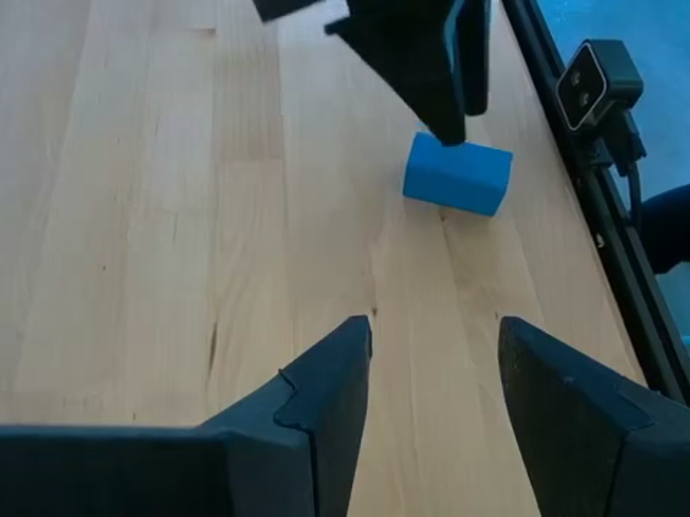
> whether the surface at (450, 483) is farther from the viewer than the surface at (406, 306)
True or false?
false
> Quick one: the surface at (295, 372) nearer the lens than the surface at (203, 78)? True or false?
true
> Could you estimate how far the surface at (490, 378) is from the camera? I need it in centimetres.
roughly 25.0 centimeters
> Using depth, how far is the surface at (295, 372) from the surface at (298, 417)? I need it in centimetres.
roughly 1.5 centimeters
